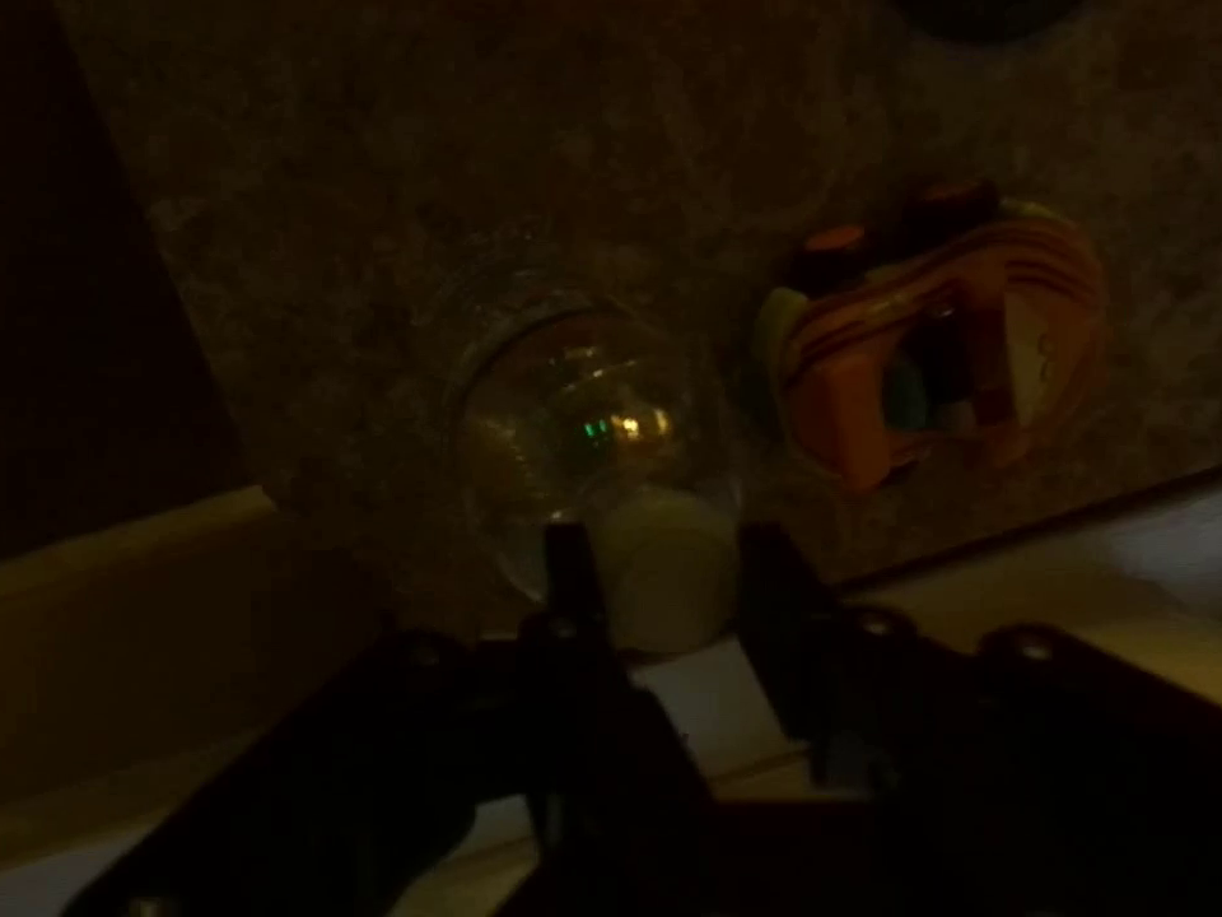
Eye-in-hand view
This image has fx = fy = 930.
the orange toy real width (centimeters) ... 7.9
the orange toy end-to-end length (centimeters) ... 11.1
